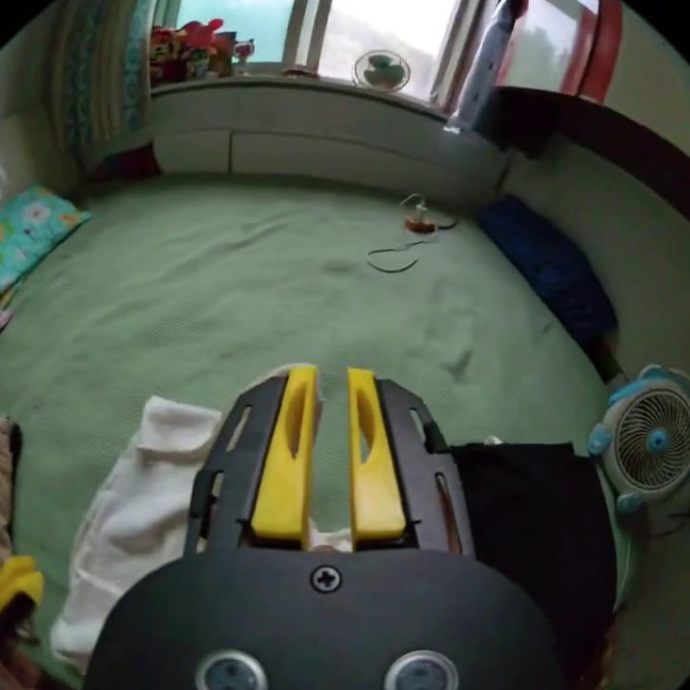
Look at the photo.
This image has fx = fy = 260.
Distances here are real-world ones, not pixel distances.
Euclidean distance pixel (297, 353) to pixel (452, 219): 1031 mm.
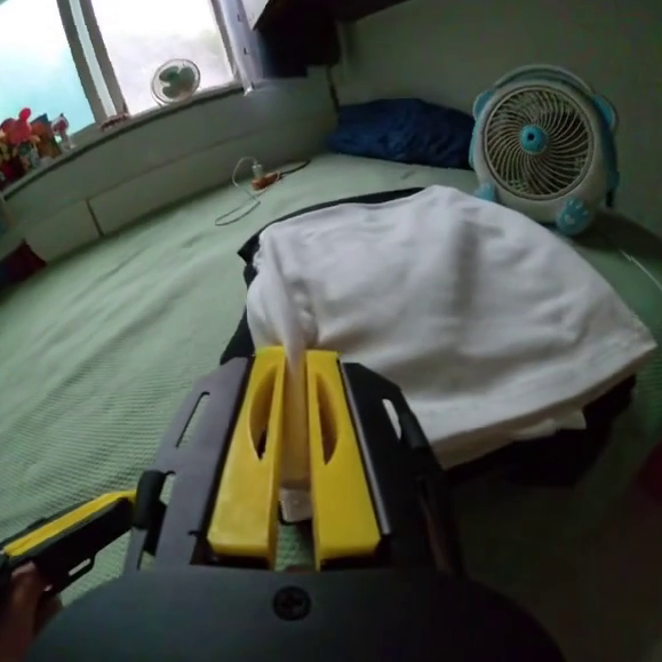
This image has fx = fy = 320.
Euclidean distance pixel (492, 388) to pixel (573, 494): 154 mm.
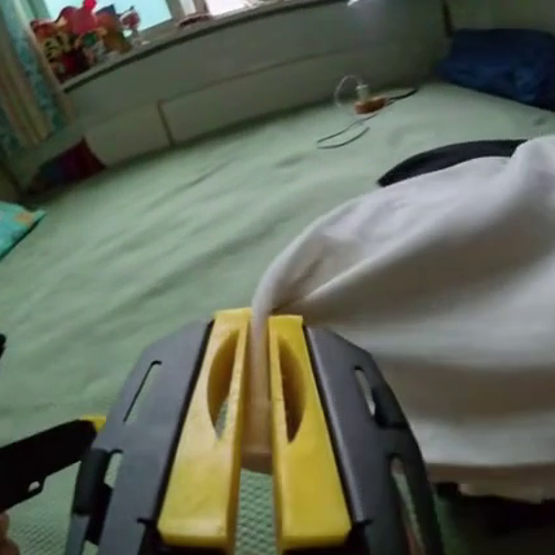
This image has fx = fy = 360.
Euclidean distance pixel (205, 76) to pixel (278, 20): 392 mm.
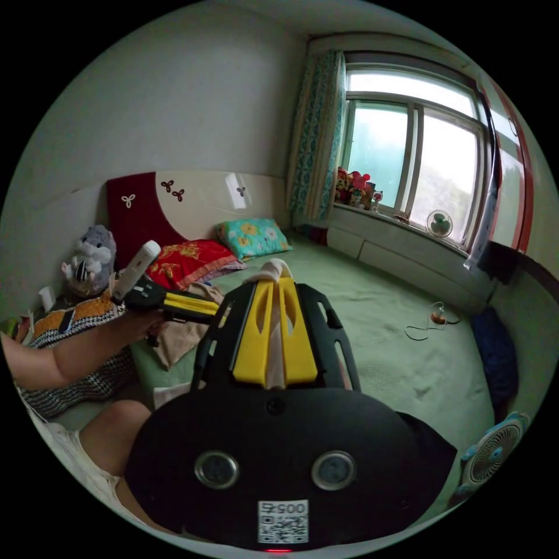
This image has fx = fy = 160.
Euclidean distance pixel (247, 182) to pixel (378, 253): 1305 mm.
